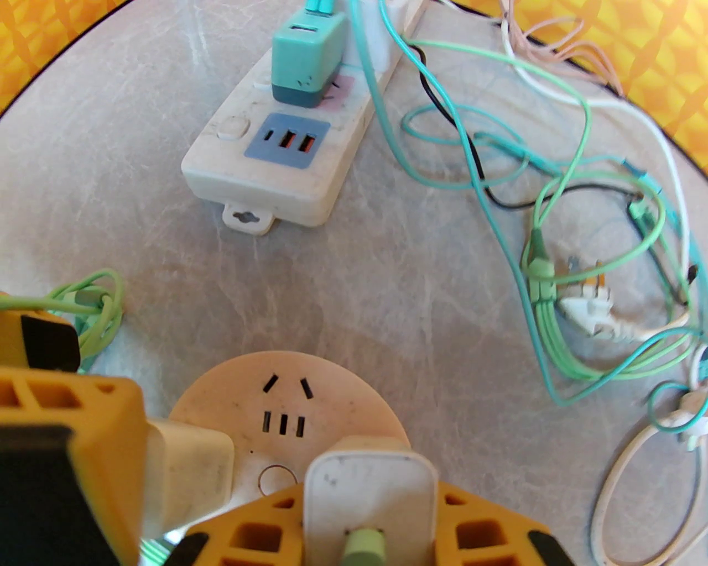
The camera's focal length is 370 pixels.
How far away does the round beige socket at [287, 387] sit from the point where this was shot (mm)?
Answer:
Estimated at 131 mm.
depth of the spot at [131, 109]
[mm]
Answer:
I'd say 211 mm.
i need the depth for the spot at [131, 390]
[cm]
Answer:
Roughly 6.4 cm.
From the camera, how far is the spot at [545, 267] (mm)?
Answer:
Around 170 mm.
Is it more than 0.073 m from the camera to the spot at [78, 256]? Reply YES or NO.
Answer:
YES
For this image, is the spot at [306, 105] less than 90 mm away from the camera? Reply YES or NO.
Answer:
NO
